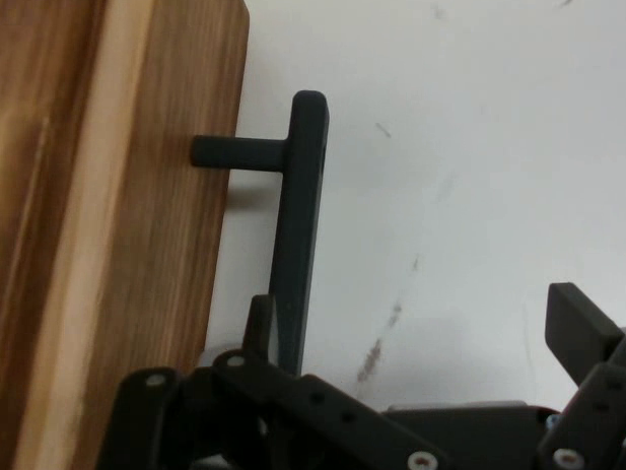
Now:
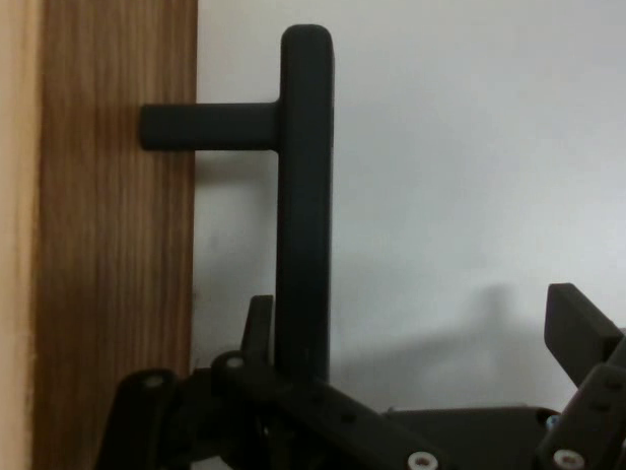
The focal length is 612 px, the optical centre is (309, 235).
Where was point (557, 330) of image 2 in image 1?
on the gripper
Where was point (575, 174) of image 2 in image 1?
out of view
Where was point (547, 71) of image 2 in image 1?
out of view
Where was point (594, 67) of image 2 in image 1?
out of view
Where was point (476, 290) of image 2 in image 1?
out of view
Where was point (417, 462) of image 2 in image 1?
on the gripper
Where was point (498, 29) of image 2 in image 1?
out of view
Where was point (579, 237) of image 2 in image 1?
out of view
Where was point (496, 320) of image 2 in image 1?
out of view
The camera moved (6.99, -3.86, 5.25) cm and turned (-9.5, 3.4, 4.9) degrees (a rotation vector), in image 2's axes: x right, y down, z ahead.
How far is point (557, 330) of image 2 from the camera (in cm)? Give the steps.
Match in image 1: it moves with the camera, so can't triangulate
Depth ≈ 17.8 cm
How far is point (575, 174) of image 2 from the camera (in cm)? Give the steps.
Match in image 1: out of view, so can't triangulate
Depth ≈ 22.4 cm
